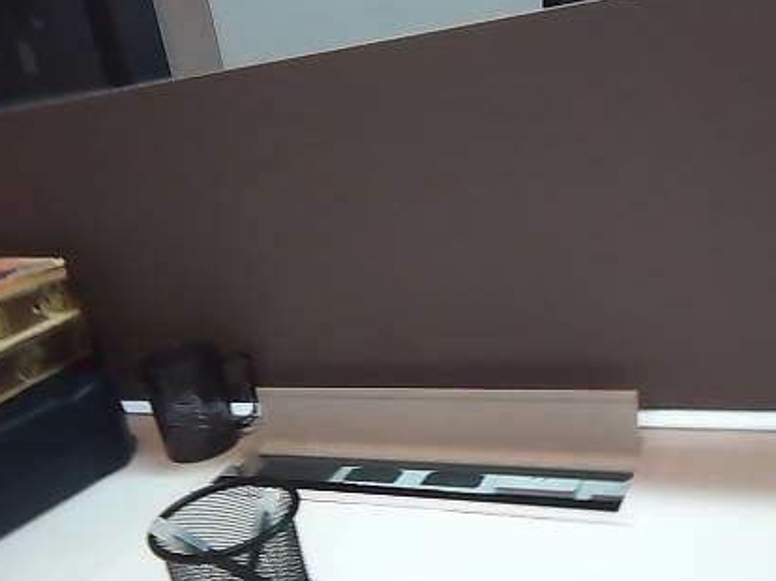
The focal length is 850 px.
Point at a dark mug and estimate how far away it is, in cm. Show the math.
Position in the image: (192, 396)
Endpoints: (188, 344), (222, 451)
Apparent size = √((222 - 188)² + (451 - 344)²) = 112 px
Actual size ≈ 11.1 cm
Distance from the camera = focal length × actual size / apparent size = 850 × 11.1 / 112 = 84.2 cm
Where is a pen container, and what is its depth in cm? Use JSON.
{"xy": [237, 568], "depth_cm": 47.9}
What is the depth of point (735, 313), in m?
0.648
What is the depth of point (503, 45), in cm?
63.8
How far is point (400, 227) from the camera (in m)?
0.733
